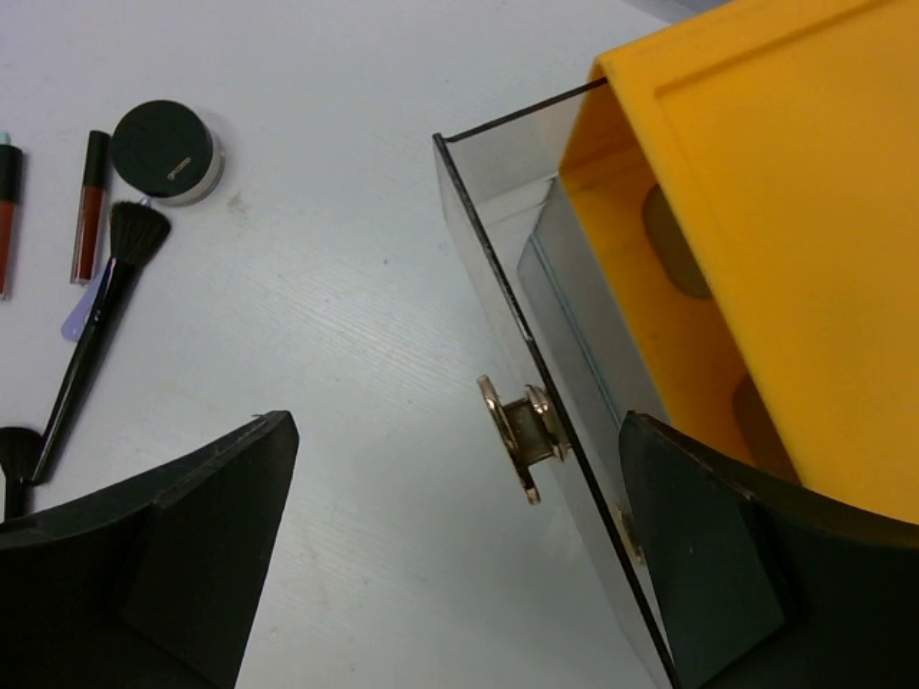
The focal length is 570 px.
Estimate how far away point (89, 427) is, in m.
0.361
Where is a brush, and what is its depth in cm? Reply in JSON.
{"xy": [99, 323], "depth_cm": 35.8}
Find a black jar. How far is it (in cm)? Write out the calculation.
Position in the image: (170, 147)
Edges: (137, 190), (197, 115)
Size in pixels = √((197 − 137)² + (190 − 115)²) = 96 px
Real size ≈ 6.1 cm
Depth = focal length × real size / size in pixels = 570 × 6.1 / 96 = 36.2 cm
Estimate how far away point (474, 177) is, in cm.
17.4
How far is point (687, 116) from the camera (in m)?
0.139
